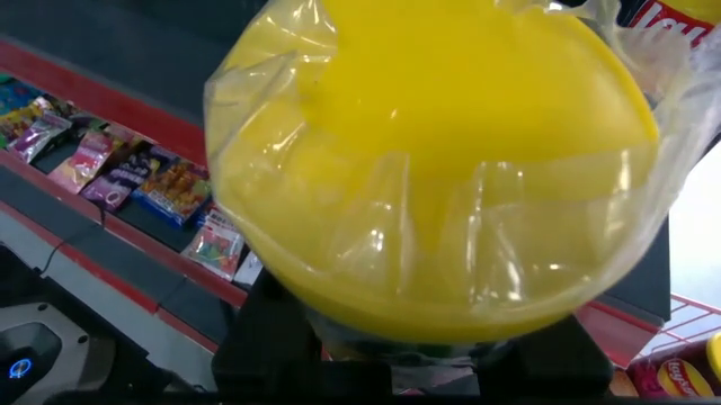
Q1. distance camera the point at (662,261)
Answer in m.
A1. 0.271 m

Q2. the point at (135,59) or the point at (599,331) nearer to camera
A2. the point at (599,331)

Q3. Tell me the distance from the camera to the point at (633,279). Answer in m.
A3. 0.262 m

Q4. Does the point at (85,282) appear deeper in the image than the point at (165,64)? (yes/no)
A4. yes

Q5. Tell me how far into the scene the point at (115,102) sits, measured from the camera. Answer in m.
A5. 0.411 m

